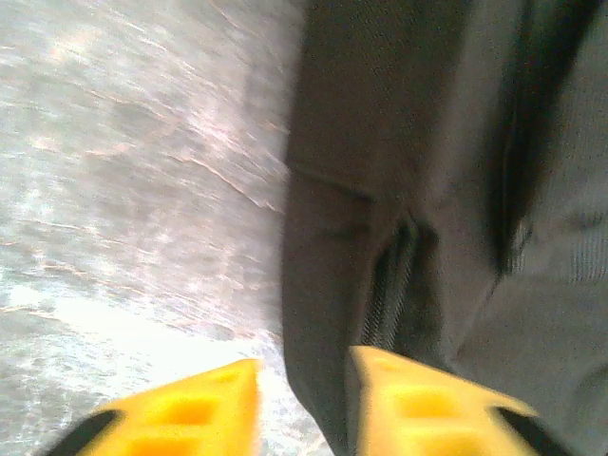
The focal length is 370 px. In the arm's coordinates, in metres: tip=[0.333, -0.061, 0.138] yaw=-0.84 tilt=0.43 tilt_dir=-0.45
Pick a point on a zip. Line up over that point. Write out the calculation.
Zip: pixel (386, 294)
Spot straight below the gripper: (216, 231)
Gap right in the image ≈ 0.046 m
Gap up in the image ≈ -0.004 m
Image right, in the arm's axes = (cos(yaw), sin(yaw)) = (cos(-0.84), sin(-0.84)) = (0.667, -0.745)
Image up, in the arm's axes = (-sin(yaw), cos(yaw)) = (0.745, 0.667)
Move = gap right × image right + gap up × image up = 0.046 × (0.667, -0.745) + (-0.004) × (0.745, 0.667) = (0.028, -0.037) m
New position = tip + move = (0.333, -0.061) + (0.028, -0.037) = (0.361, -0.098) m
Length of the move = √(0.028² + (-0.037)²) = 0.046 m
Already lined up (within 0.02 m)? 0.046 ≥ 0.02, so no
